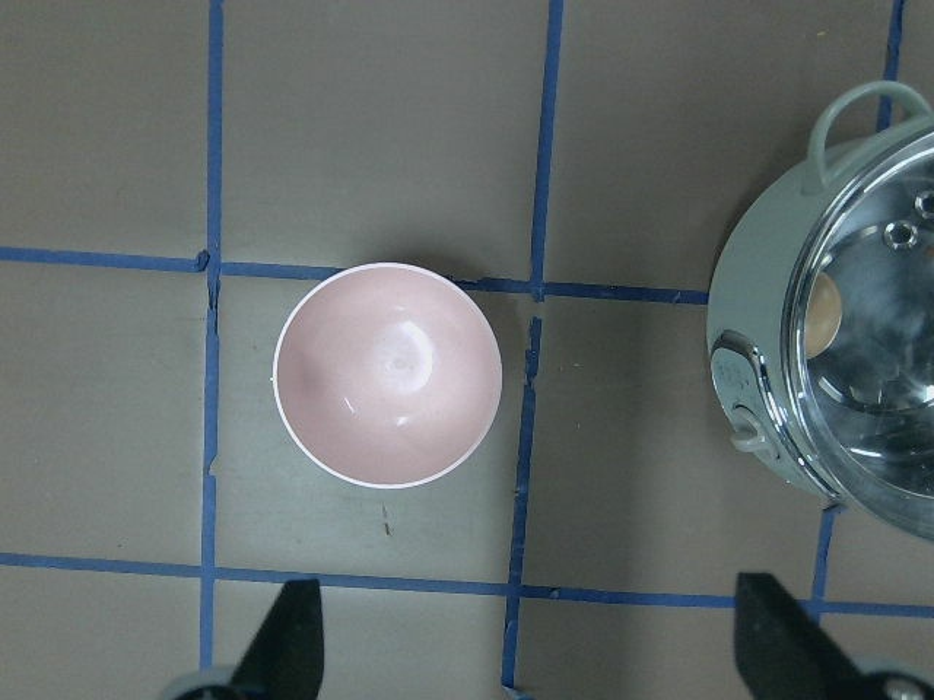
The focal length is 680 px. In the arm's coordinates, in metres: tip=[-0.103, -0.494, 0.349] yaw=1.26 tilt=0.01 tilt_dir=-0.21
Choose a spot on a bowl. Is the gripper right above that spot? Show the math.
Bowl: pixel (387, 368)
Spot straight below the gripper: (489, 384)
Gap right in the picture ≈ -0.074 m
Gap up in the picture ≈ 0.007 m
Picture right, in the arm's axes = (cos(yaw), sin(yaw)) = (cos(1.26), sin(1.26)) = (0.306, 0.952)
Picture up, in the arm's axes = (-sin(yaw), cos(yaw)) = (-0.952, 0.306)
Move = gap right × picture right + gap up × picture up = -0.074 × (0.306, 0.952) + 0.007 × (-0.952, 0.306) = (-0.029, -0.068) m
New position = tip + move = (-0.103, -0.494) + (-0.029, -0.068) = (-0.132, -0.562) m
Length of the move = √((-0.029)² + (-0.068)²) = 0.074 m
Lined up (within 0.02 m)? 0.074 ≥ 0.02, so no
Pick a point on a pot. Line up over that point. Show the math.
Pot: pixel (793, 298)
Spot straight below the gripper: (489, 384)
Gap right in the picture ≈ 0.168 m
Gap up in the picture ≈ 0.060 m
Picture right, in the arm's axes = (cos(yaw), sin(yaw)) = (cos(1.26), sin(1.26)) = (0.306, 0.952)
Picture up, in the arm's axes = (-sin(yaw), cos(yaw)) = (-0.952, 0.306)
Move = gap right × picture right + gap up × picture up = 0.168 × (0.306, 0.952) + 0.060 × (-0.952, 0.306) = (-0.006, 0.178) m
New position = tip + move = (-0.103, -0.494) + (-0.006, 0.178) = (-0.109, -0.316) m
Length of the move = √((-0.006)² + 0.178²) = 0.178 m
Lined up before moving (within 0.02 m)? 0.178 ≥ 0.02, so no
